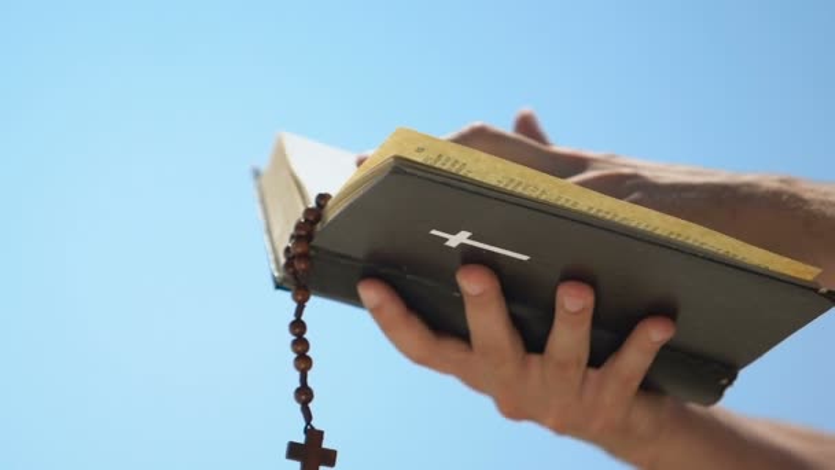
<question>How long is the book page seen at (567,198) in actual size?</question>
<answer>0.193 m</answer>
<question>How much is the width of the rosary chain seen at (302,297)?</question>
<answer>0.007 m</answer>
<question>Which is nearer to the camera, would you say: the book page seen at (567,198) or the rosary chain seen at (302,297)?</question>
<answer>the book page</answer>
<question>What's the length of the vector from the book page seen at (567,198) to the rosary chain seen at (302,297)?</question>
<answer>0.163 m</answer>
